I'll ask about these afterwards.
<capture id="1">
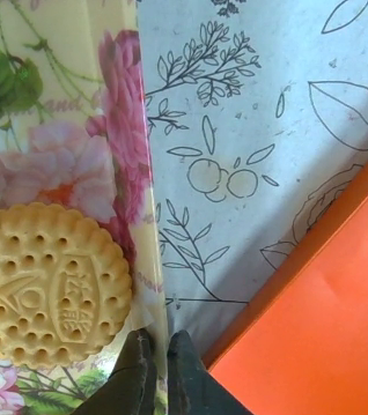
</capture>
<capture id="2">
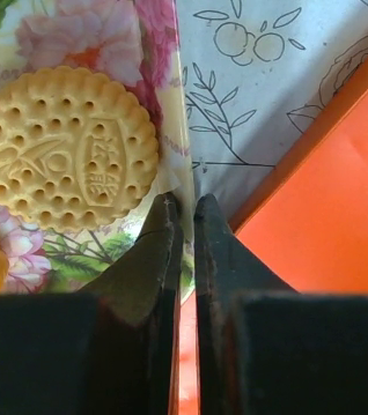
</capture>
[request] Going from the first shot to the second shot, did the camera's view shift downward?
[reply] Yes
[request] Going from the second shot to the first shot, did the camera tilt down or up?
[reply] Up
